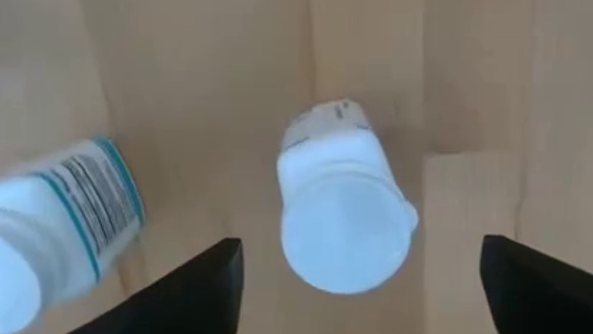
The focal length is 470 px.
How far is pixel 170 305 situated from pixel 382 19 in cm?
16.0

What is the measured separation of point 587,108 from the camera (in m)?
0.20

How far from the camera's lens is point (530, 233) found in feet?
0.73

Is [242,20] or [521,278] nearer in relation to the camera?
[521,278]

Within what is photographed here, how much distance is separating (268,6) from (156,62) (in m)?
0.05

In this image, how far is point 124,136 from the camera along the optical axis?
217 millimetres

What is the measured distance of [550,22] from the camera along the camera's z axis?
7.64 inches

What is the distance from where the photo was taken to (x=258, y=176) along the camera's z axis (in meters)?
0.22

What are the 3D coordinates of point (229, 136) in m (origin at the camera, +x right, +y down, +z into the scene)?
(-0.030, -0.014, 0.215)

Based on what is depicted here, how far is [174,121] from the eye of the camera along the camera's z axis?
0.703 feet

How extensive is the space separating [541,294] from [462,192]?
0.14 m

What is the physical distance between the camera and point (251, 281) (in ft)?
0.78

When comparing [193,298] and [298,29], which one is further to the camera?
[298,29]

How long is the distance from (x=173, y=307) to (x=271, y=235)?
0.527ft

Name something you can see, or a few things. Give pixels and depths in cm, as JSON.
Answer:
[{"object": "white bottle", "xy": [344, 213], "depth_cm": 13.3}]

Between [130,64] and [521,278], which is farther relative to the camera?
[130,64]

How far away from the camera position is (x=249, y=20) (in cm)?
19.9

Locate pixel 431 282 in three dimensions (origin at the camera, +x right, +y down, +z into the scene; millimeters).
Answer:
(69, 59, 235)
